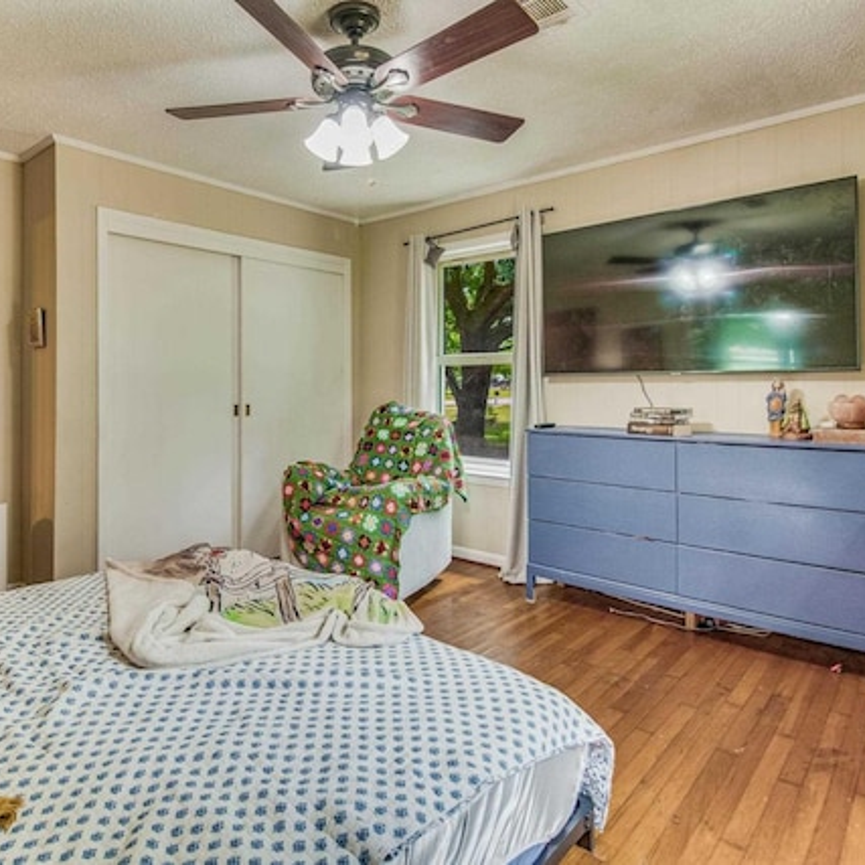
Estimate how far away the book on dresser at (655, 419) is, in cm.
308.2
